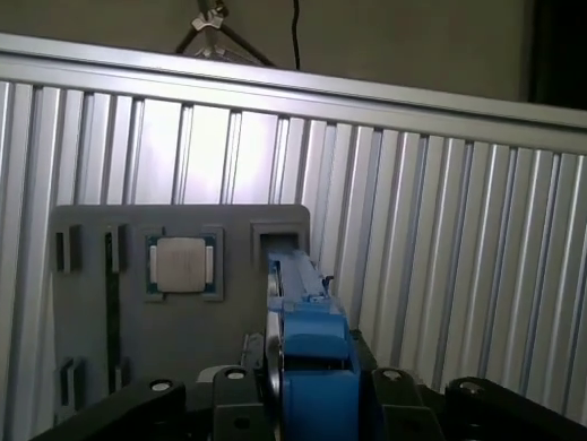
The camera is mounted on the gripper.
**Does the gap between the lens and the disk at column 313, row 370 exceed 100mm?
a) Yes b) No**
a

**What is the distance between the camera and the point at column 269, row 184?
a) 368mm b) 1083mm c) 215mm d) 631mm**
a

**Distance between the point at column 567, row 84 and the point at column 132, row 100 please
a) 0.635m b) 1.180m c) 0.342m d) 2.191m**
b

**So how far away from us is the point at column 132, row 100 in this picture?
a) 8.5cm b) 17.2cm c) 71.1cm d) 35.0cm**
d

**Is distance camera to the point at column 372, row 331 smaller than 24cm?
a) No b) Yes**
a

